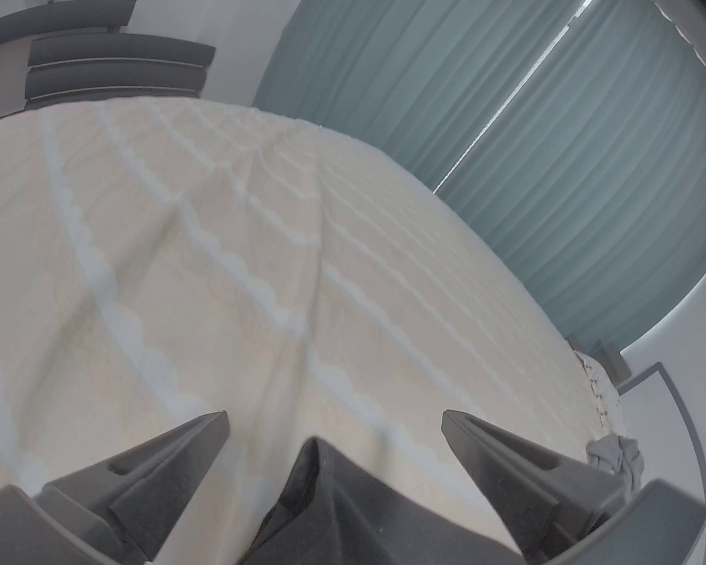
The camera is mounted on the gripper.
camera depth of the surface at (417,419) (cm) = 14.9
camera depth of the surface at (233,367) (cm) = 10.4
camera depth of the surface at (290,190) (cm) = 25.8
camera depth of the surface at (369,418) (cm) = 12.9
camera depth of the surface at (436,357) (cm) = 20.6
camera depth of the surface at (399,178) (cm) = 71.7
